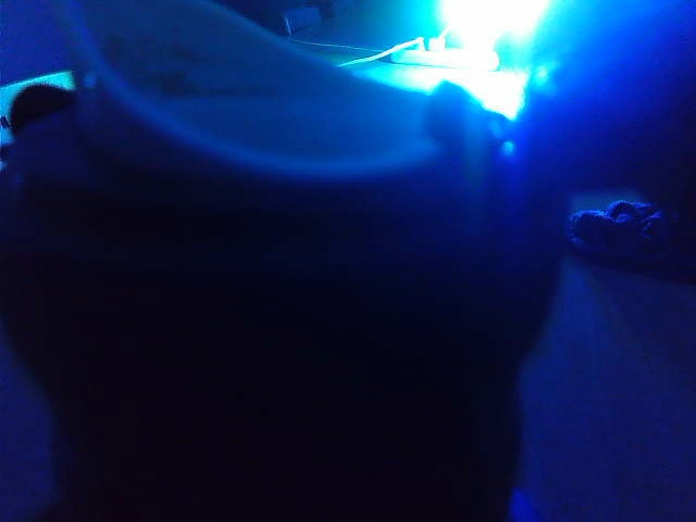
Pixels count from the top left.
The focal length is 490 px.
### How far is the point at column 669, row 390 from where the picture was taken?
About 29.4 cm from the camera.

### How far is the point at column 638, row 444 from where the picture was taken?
About 26.2 cm from the camera.

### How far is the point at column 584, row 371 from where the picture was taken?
About 31.1 cm from the camera.

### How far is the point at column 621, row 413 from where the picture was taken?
About 28.1 cm from the camera.

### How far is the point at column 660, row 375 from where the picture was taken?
About 30.6 cm from the camera.

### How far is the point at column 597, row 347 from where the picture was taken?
About 33.0 cm from the camera.

